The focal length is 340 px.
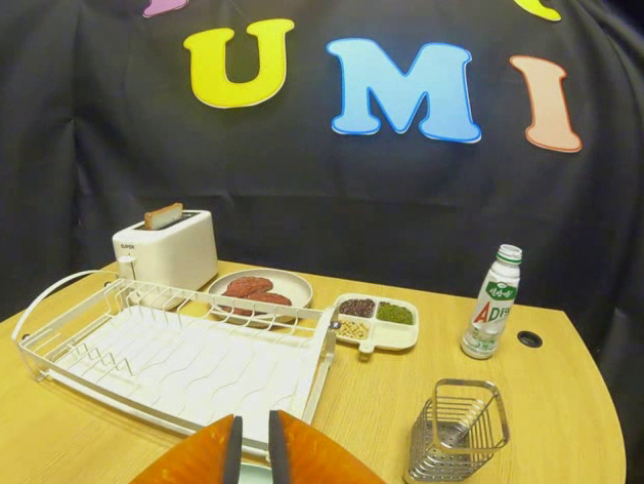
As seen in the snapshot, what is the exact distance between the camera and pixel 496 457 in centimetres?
26.8

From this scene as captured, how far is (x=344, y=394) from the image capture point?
38.9 centimetres

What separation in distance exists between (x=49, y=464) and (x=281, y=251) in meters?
0.756

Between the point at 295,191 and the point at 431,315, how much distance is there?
0.465m

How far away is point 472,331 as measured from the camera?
0.479 metres

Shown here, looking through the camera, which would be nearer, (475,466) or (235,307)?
(475,466)

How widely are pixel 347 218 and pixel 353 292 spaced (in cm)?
22.2

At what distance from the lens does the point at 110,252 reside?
88.5 centimetres

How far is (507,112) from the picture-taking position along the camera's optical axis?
0.669 m

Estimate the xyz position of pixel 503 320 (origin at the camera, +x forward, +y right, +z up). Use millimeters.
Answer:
(445, 281, -122)

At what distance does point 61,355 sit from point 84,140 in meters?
0.745

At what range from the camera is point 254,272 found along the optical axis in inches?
28.59

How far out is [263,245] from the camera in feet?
2.911

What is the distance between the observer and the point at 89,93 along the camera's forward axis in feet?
2.370

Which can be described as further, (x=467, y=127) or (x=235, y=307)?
(x=467, y=127)

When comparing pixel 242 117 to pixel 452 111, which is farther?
pixel 242 117

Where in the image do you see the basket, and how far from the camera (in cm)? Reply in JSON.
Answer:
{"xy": [458, 434], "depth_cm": 29.6}

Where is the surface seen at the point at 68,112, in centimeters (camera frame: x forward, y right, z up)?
(71.3, -70.9, 48.3)

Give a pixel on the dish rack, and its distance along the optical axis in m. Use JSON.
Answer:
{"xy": [178, 362], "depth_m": 0.411}
